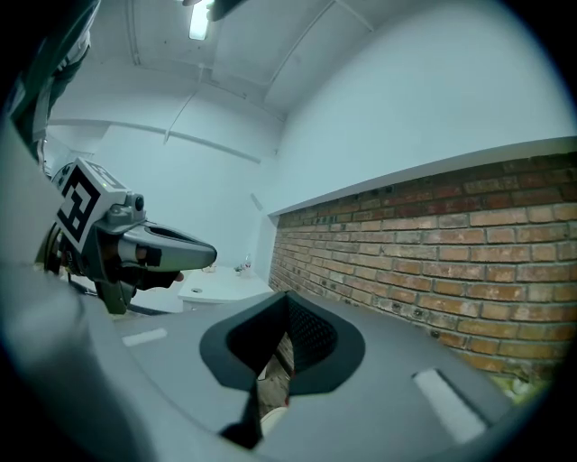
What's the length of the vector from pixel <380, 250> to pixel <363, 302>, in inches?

10.2 inches

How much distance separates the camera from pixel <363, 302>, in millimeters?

547 millimeters

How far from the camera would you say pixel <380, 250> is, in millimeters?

545 millimeters

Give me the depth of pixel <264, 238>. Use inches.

61.2 inches

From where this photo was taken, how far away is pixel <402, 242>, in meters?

0.466 meters

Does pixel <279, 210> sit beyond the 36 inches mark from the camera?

yes

